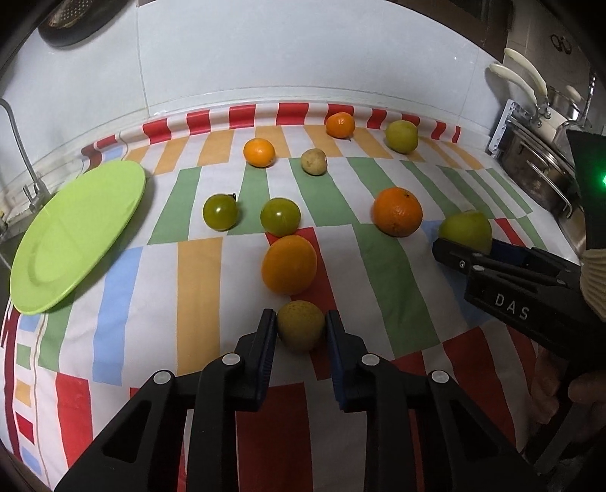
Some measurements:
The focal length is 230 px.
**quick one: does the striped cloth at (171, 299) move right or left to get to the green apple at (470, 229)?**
right

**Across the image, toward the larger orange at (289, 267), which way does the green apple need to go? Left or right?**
left

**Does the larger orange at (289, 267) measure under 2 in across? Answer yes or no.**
yes

